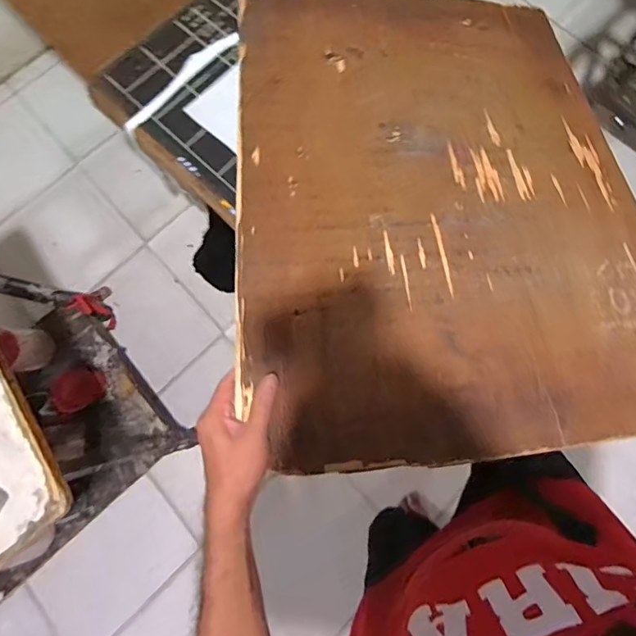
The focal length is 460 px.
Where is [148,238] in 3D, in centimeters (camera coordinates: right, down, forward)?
(-54.9, -28.2, 157.0)

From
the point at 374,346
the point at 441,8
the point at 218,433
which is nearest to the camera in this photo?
the point at 218,433

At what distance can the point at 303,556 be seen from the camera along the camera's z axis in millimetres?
1429

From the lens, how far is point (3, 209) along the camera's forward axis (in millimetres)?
1694

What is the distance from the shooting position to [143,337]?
155.7 centimetres

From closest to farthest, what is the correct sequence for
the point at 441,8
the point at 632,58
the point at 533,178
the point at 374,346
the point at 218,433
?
the point at 218,433 < the point at 374,346 < the point at 533,178 < the point at 441,8 < the point at 632,58

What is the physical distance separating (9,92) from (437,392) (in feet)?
6.390

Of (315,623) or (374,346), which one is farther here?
(315,623)

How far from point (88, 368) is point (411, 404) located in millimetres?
1116

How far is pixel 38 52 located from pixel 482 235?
187.4cm

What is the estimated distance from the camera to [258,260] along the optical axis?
0.572 m

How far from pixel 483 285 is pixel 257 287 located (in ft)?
0.942

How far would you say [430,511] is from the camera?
53.59 inches

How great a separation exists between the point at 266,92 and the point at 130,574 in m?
1.410

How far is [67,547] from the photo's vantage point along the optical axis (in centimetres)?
147.0

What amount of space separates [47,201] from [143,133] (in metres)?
0.816

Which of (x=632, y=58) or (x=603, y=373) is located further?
(x=632, y=58)

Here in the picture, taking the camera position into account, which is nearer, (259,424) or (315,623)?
(259,424)

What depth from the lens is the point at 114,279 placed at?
61.53 inches

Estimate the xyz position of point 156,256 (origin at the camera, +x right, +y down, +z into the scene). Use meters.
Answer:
(-0.517, -0.219, 1.563)

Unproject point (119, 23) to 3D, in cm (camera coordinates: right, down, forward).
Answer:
(-58.0, -87.0, 128.7)

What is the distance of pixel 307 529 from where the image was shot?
4.716 feet

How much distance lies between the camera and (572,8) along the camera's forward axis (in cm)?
158.1
